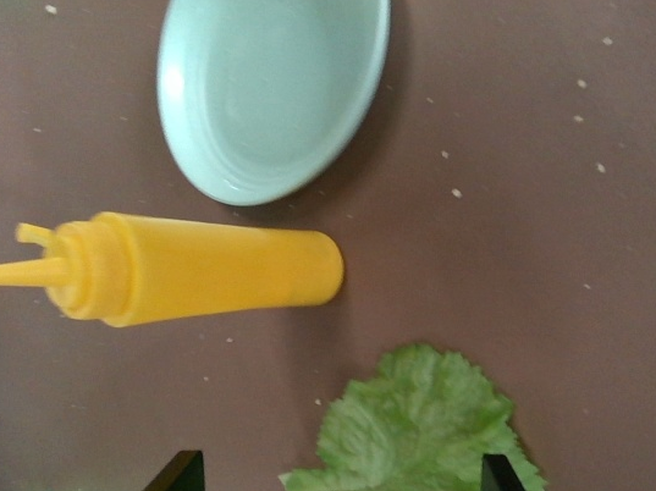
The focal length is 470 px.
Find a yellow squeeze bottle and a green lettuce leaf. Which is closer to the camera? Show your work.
Yellow squeeze bottle: pixel (121, 270), depth: about 17.5 cm
Green lettuce leaf: pixel (406, 436), depth: about 26.1 cm
Depths: 17.5 < 26.1
Closer to the camera: yellow squeeze bottle
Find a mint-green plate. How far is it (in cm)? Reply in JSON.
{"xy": [268, 78], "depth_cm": 32.1}
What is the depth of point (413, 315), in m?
0.270
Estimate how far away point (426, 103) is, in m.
0.262
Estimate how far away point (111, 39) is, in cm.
43.3
